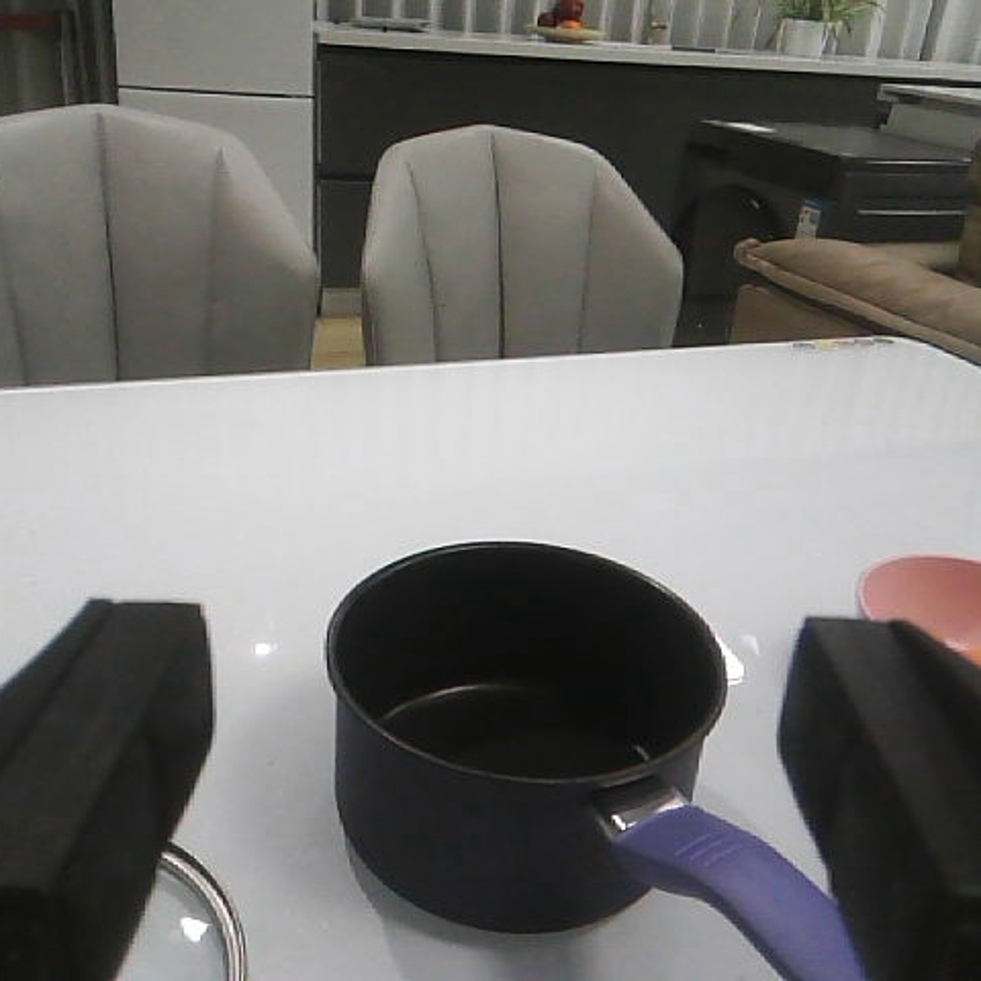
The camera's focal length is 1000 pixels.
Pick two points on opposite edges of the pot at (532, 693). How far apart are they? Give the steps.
True size ≈ 15.7 cm
Opposite edges: (575, 926), (632, 571)
Apparent size = √((632 - 575)² + (926 - 571)²) = 360 px
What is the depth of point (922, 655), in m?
0.094
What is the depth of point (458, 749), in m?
0.487
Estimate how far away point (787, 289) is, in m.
1.858
